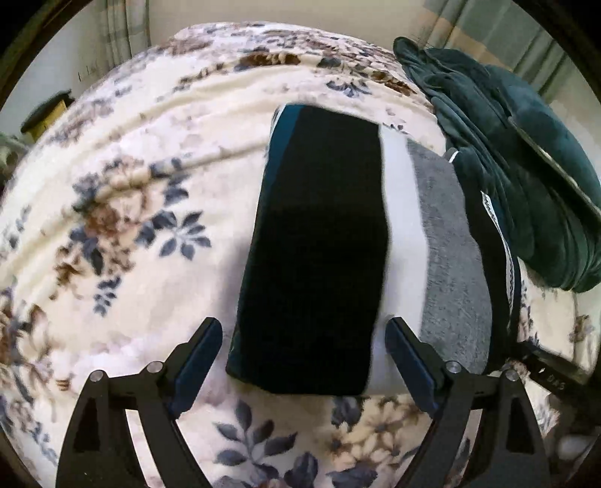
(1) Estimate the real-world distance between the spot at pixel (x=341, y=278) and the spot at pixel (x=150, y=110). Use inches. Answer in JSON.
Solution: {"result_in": 14.6}
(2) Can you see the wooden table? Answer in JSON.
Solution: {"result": false}
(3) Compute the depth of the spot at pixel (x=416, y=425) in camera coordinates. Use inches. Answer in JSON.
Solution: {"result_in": 6.5}
